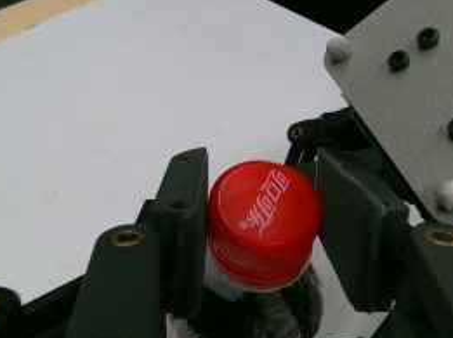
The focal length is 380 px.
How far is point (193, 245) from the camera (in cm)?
8.0
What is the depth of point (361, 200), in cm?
8.0
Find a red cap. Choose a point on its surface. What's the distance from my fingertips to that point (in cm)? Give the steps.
Where the fingertips would meet: at (269, 183), depth ≈ 11.2 cm
Red cap: at (262, 221), depth ≈ 10.2 cm
Forward = object depth - fingertip depth = 10.2 - 11.2 = -1.0 cm
Right of the fingertips ≈ -0.3 cm
Down from the fingertips ≈ 1.0 cm
Distance = √(forward² + right² + down²) = √((-1.0)² + (-0.3)² + 1.0²) = 1.4 cm
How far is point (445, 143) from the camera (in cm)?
7.9
